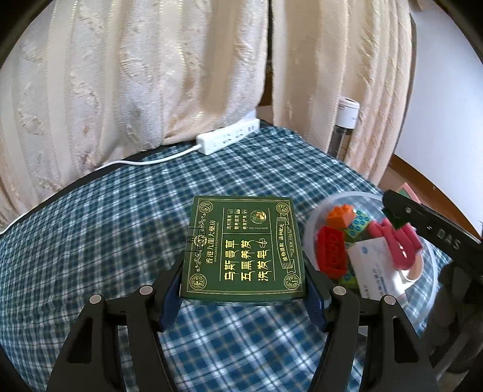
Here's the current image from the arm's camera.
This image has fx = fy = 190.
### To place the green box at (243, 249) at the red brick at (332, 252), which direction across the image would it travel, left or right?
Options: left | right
right

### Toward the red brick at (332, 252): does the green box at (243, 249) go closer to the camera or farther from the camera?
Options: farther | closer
farther

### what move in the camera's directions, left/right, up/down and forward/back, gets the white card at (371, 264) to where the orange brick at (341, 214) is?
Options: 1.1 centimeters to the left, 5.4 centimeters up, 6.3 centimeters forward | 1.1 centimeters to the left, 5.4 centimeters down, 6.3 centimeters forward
1.1 centimeters to the left, 5.4 centimeters up, 6.3 centimeters forward

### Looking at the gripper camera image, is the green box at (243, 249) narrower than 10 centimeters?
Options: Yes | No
Yes

